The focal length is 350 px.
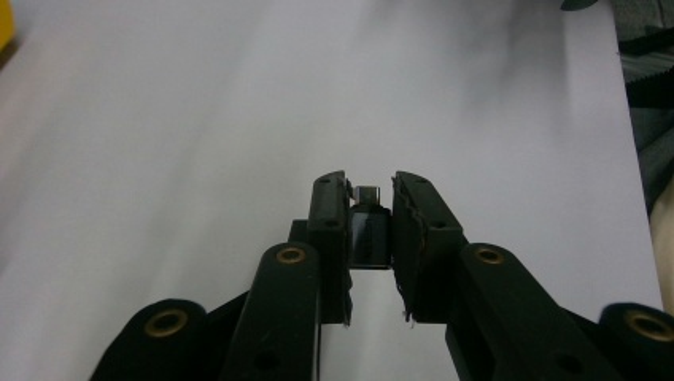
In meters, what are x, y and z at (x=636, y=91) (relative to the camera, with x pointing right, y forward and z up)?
(0.261, 0.298, 0.087)

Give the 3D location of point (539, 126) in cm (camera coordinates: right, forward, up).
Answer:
(11.5, 19.6, 3.7)

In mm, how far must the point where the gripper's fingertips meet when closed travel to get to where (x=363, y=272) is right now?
52

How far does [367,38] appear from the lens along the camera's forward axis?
21.8cm

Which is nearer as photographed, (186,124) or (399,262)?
(399,262)

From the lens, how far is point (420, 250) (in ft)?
0.251

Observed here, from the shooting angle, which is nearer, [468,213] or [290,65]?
[468,213]

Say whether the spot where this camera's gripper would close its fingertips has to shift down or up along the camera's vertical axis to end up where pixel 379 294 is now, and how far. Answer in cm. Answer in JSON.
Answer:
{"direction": "down", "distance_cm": 3.9}

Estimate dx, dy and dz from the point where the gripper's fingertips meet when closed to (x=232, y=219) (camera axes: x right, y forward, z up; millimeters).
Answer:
(-59, 51, -6)

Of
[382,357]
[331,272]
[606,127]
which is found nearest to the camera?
[331,272]

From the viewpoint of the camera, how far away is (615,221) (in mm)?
174

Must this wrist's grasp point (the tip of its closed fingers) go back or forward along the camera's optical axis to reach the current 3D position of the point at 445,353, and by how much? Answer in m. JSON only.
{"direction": "forward", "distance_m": 0.031}

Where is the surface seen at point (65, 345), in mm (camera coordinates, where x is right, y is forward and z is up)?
(-110, 139, -63)

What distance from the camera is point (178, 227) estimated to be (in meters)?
0.162

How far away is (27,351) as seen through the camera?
0.452 feet

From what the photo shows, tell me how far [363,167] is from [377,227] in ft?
0.295

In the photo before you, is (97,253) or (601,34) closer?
(97,253)

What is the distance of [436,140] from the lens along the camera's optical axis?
0.188 meters

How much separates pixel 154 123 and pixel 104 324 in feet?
0.335

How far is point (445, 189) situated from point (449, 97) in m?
0.060

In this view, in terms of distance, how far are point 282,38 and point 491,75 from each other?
13.1 cm

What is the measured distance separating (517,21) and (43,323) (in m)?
0.309

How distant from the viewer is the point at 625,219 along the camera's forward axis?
0.174 metres

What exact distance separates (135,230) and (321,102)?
11.5cm

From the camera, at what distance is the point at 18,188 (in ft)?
0.547

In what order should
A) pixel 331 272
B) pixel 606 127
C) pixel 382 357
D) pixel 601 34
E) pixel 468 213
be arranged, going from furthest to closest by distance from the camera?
1. pixel 601 34
2. pixel 606 127
3. pixel 468 213
4. pixel 382 357
5. pixel 331 272

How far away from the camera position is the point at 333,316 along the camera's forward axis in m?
0.083
